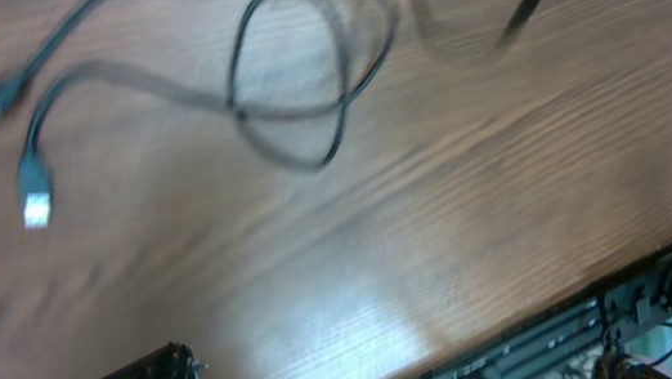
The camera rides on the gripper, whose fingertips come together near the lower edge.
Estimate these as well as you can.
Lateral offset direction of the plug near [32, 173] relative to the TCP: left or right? I'd say left.
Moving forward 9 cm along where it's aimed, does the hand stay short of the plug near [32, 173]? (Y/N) Y
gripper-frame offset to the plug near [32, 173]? Shift 24.4 cm left, 2.1 cm down and 18.9 cm forward.
